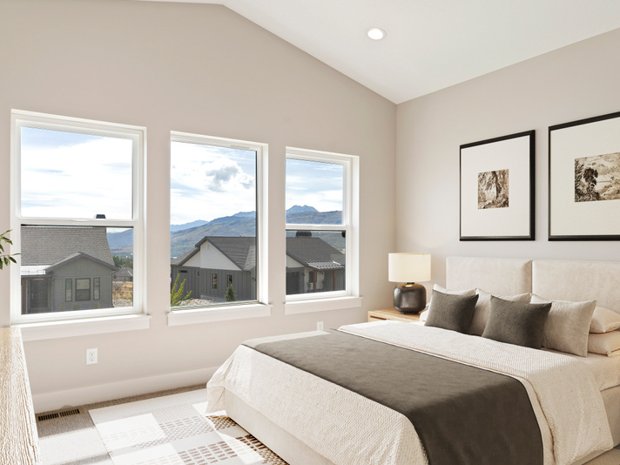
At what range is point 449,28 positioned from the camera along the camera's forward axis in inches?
149

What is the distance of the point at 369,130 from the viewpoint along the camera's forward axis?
16.6ft

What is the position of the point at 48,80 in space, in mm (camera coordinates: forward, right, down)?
(3408, -1836, -1062)

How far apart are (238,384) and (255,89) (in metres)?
2.61

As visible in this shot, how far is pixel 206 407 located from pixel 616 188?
3.32 m

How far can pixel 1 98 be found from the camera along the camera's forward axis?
326cm

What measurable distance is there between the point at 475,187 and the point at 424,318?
1358mm

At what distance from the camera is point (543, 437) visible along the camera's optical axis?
2.17 m

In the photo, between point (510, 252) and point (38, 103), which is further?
point (510, 252)

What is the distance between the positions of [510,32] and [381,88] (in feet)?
5.03

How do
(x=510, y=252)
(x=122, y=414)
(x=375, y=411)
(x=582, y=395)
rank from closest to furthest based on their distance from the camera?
(x=375, y=411) < (x=582, y=395) < (x=122, y=414) < (x=510, y=252)

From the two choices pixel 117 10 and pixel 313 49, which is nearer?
pixel 117 10

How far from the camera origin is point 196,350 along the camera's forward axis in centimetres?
400

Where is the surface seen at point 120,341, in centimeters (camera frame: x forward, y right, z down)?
(366, -146, 85)

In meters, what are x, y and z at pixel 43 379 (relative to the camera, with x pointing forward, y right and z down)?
(3.37, -1.89, 1.05)

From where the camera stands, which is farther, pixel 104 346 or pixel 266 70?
pixel 266 70

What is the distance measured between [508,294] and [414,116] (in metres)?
2.15

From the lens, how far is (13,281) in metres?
3.35

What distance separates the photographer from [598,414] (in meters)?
2.45

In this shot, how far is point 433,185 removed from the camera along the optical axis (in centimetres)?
481

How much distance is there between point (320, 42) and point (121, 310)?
2.90m

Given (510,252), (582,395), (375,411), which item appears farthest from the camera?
(510,252)

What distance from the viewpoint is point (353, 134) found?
194 inches
